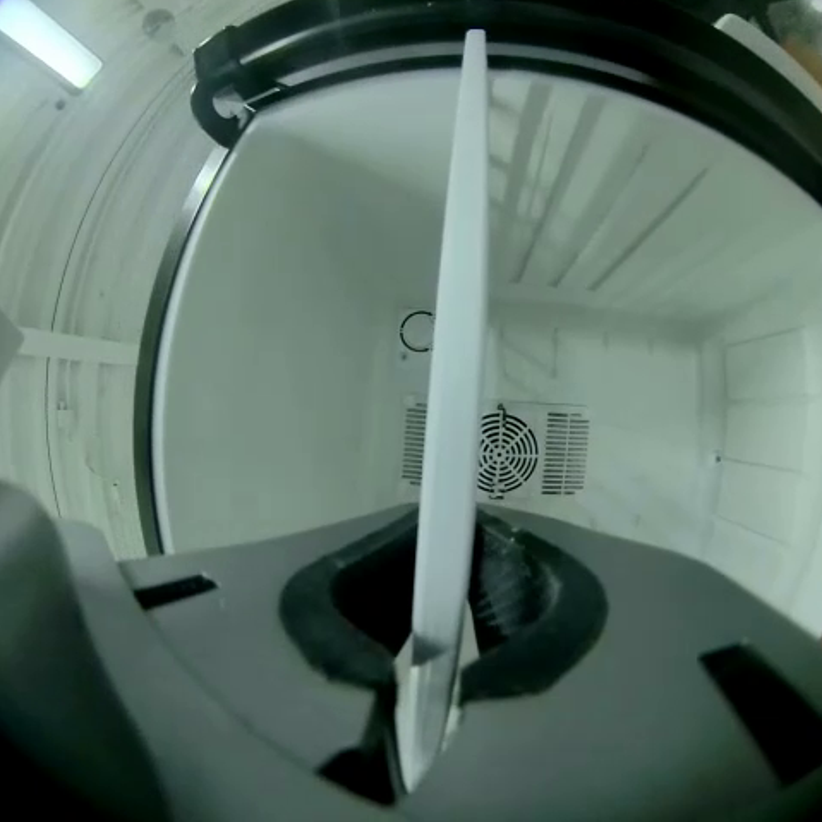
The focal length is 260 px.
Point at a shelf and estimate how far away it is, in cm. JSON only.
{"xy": [459, 323], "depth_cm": 7.2}
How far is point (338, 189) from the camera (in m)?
0.136
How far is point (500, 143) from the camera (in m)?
0.112
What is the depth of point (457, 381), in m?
0.070
